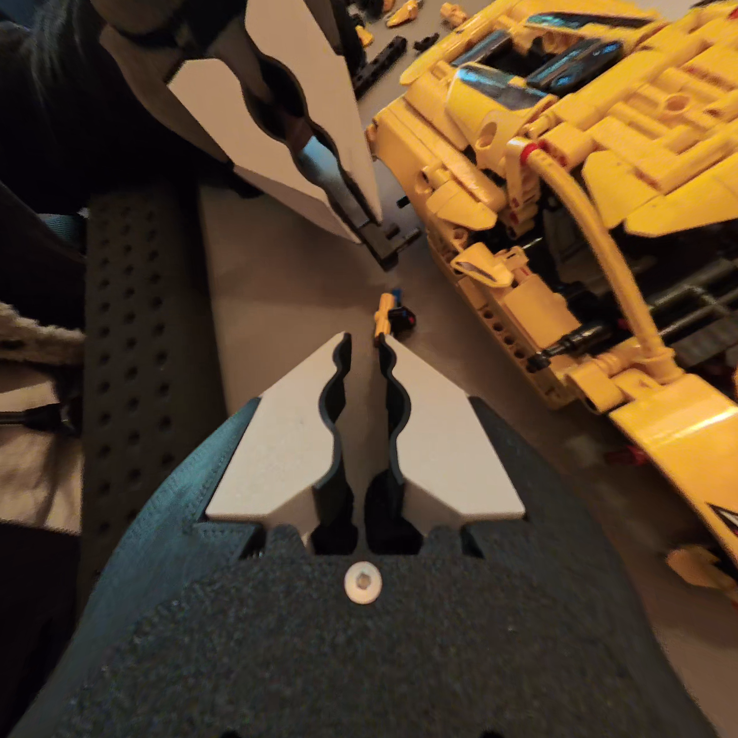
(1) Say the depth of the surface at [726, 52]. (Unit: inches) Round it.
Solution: 3
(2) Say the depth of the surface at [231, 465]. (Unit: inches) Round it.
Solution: 3
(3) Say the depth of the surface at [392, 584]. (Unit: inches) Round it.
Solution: 2
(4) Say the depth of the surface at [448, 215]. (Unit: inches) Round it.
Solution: 5
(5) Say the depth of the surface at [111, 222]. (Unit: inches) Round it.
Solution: 10
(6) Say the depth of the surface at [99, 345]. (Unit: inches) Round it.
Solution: 8
